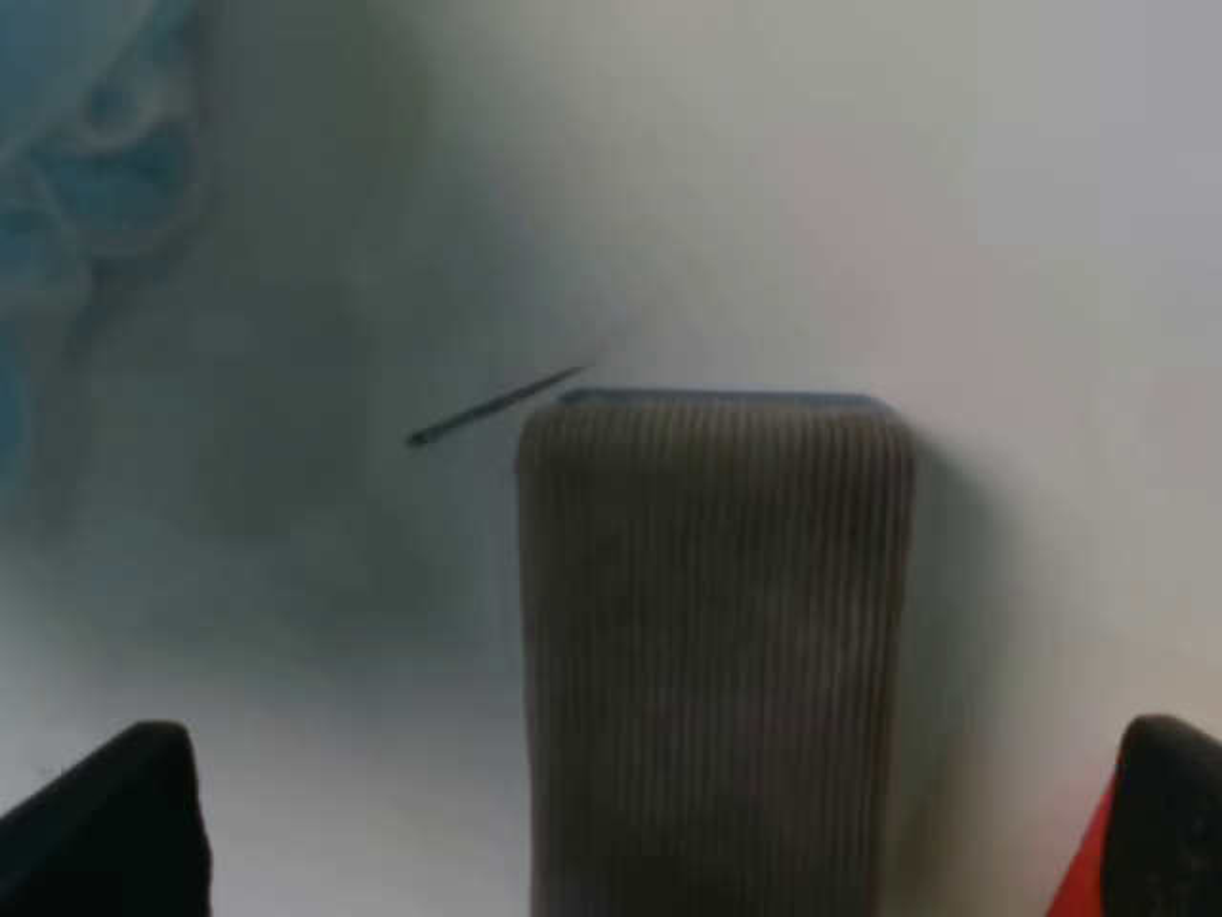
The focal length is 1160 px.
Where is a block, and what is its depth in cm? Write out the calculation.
Position in the image: (716, 652)
Endpoints: (526, 658), (894, 658)
Apparent size = 894 - 526 = 368 px
Physical size ≈ 5.4 cm
Distance from the camera = focal length * physical size / apparent size = 1160 * 5.4 / 368 = 17.0 cm
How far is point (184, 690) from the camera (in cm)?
21.4
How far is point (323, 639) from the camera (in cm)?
20.7
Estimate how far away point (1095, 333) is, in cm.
17.9
